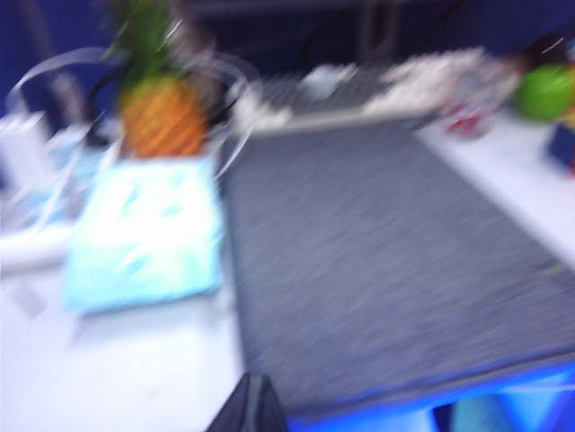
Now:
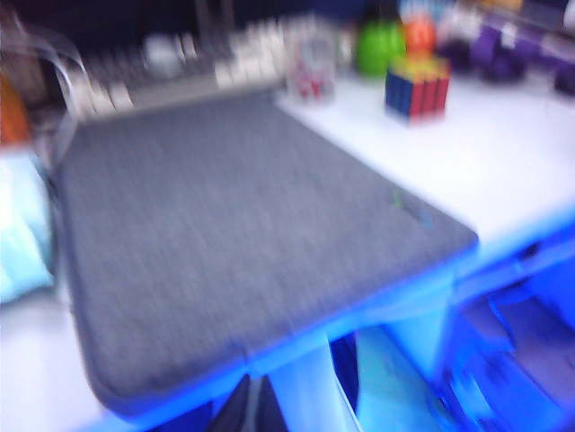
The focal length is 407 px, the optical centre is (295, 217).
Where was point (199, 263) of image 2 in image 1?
[344, 293]
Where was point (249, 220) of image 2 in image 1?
[392, 260]
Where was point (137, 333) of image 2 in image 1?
[290, 349]
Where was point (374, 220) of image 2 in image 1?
[525, 287]
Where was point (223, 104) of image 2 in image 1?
[373, 132]
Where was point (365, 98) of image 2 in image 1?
[521, 141]
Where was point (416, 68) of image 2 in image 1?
out of view
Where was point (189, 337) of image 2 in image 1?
[334, 365]
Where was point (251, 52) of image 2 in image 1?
[405, 81]
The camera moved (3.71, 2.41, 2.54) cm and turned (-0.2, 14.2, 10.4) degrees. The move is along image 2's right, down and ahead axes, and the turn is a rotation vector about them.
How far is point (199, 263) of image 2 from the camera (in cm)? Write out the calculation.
Same point in image 1: (344, 293)
Lens distortion: small
With the camera's turn undone = (344, 293) rotated by (0.2, -14.2, -10.4) degrees = (256, 290)
Shift in x = 256 - 199 = 57 px
Pixels from centre = 256 - 295 = -39 px
Depth = (focal length × move right - pixels from centre × move ahead) / shift = (407 × 3.71 - (-39) × 2.54) / 57 = (1509.97 - (-99.06)) / 57 = 1609.03 / 57 = 28.2 cm
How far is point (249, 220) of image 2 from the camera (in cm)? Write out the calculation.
Same point in image 1: (392, 260)
Lens distortion: small
With the camera's turn undone = (392, 260) rotated by (0.2, -14.2, -10.4) degrees = (296, 249)
Shift in x = 296 - 249 = 47 px
Pixels from centre = 296 - 295 = 1 px
Depth = (focal length × move right - pixels from centre × move ahead) / shift = (407 × 3.71 - 1 × 2.54) / 47 = (1509.97 - 2.54) / 47 = 1507.43 / 47 = 32.1 cm
